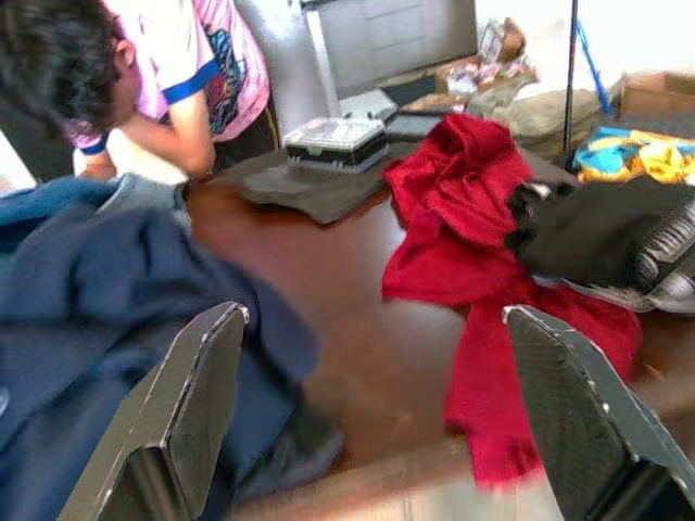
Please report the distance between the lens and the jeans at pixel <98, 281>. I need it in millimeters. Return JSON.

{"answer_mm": 203}

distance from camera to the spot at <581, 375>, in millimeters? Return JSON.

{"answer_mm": 80}

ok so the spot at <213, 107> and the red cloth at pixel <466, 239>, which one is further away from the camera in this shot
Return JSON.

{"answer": "spot at <213, 107>"}

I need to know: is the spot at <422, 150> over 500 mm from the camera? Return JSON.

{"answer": true}

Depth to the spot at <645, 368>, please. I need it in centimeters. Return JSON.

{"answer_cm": 28.4}

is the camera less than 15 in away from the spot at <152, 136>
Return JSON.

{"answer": false}

